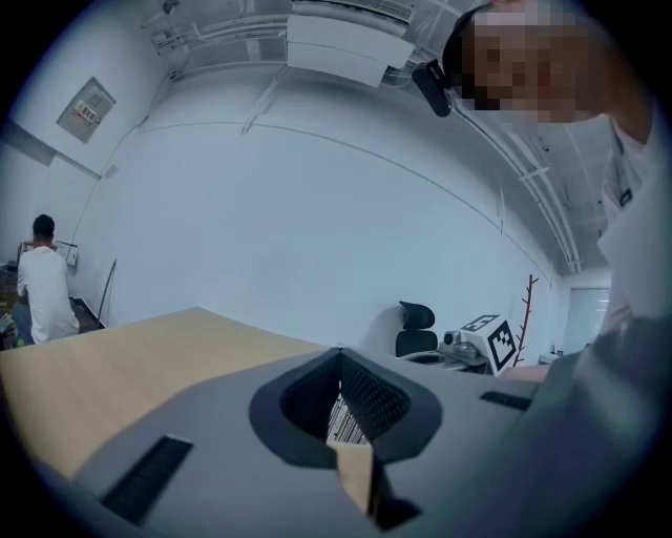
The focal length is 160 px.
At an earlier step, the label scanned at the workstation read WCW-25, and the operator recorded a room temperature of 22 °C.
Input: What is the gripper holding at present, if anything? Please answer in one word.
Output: Nothing
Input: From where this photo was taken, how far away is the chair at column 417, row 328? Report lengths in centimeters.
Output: 85.8 centimetres.
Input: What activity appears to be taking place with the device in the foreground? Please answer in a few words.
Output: Operating a gripper at a table
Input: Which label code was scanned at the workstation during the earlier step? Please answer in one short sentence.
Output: The label scanned at the workstation was WCW-25.
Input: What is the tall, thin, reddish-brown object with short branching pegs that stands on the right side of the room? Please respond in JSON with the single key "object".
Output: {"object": "coat rack"}
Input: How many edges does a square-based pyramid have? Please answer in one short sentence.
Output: A square-based pyramid has eight edges.
